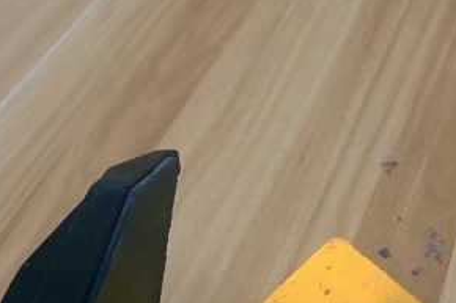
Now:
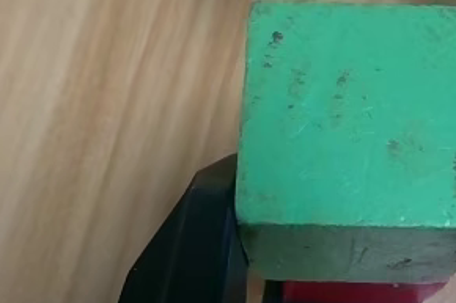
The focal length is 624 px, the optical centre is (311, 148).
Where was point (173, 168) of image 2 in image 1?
[421, 74]
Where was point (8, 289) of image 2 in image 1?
[314, 123]
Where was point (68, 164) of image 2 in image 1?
[353, 66]
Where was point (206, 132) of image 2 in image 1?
[444, 57]
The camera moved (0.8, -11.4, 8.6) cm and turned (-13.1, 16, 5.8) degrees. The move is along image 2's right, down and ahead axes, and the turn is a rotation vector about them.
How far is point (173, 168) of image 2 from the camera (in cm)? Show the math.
Same point in image 1: (421, 74)
Lens distortion: small
With the camera's turn undone = (421, 74) rotated by (13.1, -16, -5.8) degrees = (230, -79)
Parallax in y = -79 - 168 = -247 px
Pixels from centre = -79 - 148 = -227 px
Depth = (focal length * move down - pixels from centre * move ahead) / parallax = (624 * (-11.4) - (-227) * 8.6) / (-247) = (-7113.6 - (-1952.2)) / (-247) = -5161.4 / (-247) = 20.9 cm
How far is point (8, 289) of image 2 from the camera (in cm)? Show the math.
Same point in image 1: (314, 123)
Lens distortion: small
With the camera's turn undone = (314, 123) rotated by (13.1, -16, -5.8) degrees = (121, -19)
Parallax in y = -19 - 289 = -308 px
Pixels from centre = -19 - 148 = -167 px
Depth = (focal length * move down - pixels from centre * move ahead) / parallax = (624 * (-11.4) - (-167) * 8.6) / (-308) = (-7113.6 - (-1436.2)) / (-308) = -5677.4 / (-308) = 18.4 cm
